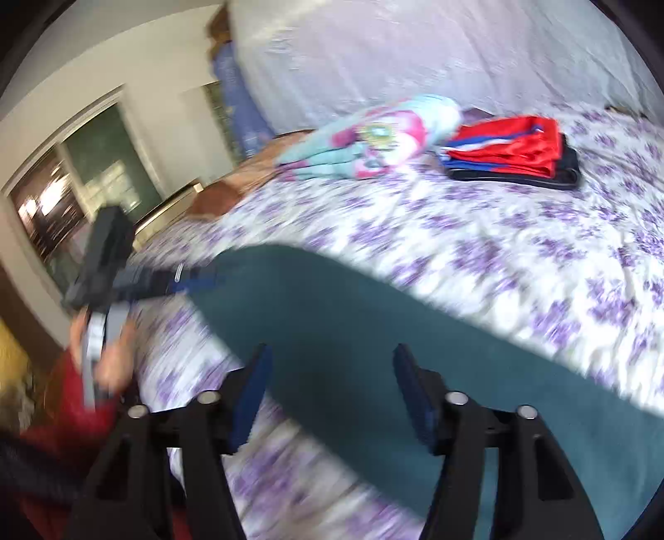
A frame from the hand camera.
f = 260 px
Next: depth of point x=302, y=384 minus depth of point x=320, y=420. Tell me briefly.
By about 2.9 cm.
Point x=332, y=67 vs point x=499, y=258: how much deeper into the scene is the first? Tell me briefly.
Close to 46.8 cm.
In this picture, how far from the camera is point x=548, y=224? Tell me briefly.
22.1 cm.
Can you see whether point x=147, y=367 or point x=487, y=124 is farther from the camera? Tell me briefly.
It's point x=487, y=124.
